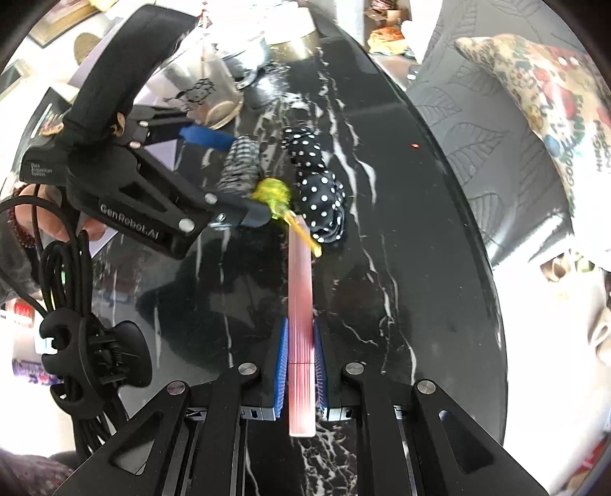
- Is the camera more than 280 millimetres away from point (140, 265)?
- nope
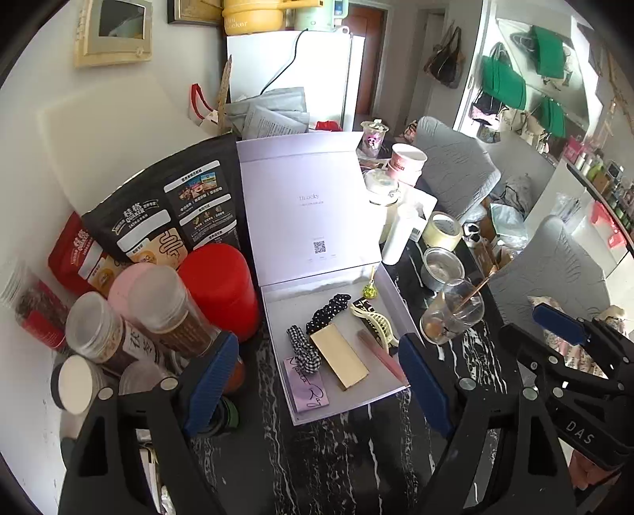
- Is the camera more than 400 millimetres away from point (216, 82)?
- yep
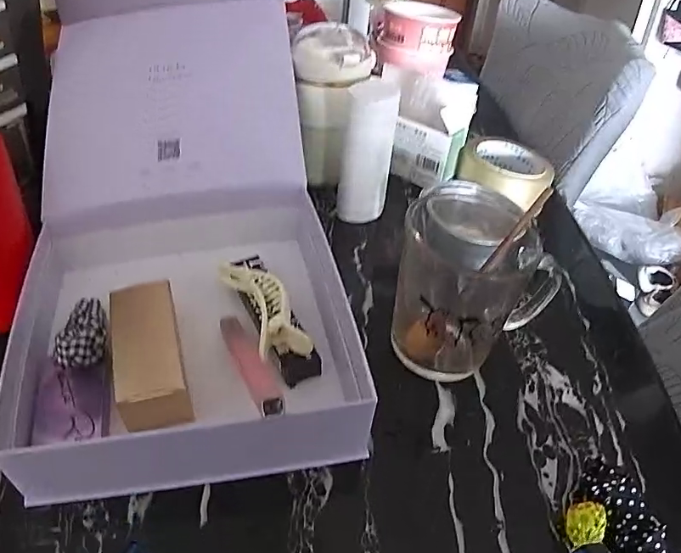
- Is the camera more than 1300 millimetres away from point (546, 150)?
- nope
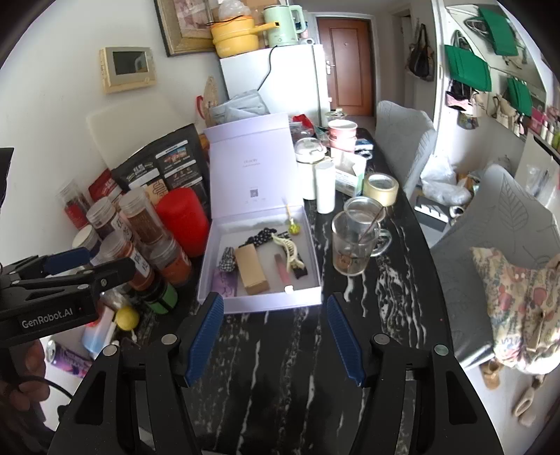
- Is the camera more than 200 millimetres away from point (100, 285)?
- nope
